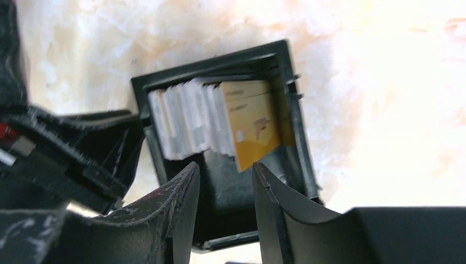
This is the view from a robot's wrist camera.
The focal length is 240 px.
Which lateral direction should the end effector move to get clear of the yellow-faced card near [253, 129]? -> left
Considering only the image's vertical axis, to reach the black open-topped box near [220, 63], which way does the yellow-faced card near [253, 129] need to move? -> up
If the gripper moves 0.09 m forward, will its fingertips undershoot the yellow-faced card near [253, 129]? -> nope
After a forward step of 0.088 m, would the gripper's fingertips sit short of the black open-topped box near [220, 63]? -> nope
